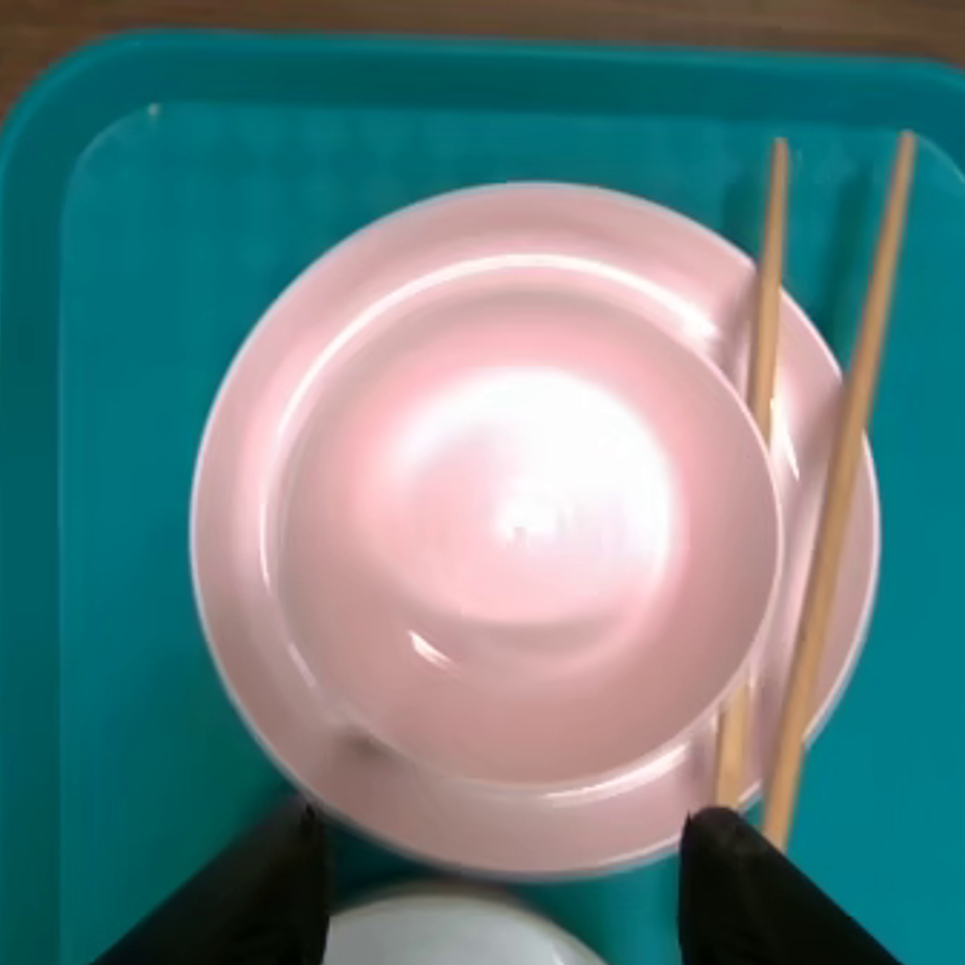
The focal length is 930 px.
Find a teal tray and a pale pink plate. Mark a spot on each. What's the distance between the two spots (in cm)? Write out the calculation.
Teal tray: pixel (204, 147), depth: about 26.4 cm
Pale pink plate: pixel (491, 585), depth: about 26.5 cm
Gap in the image plane: about 14.9 cm
Depth gap = 26.5 - 26.4 = 0.1 cm
Total distance = sqrt(gap in the image plane^2 + depth gap^2) = sqrt(14.9^2 + 0.1^2) = 14.9 cm
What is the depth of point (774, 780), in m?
0.25
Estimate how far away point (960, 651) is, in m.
0.28
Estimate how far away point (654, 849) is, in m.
0.25
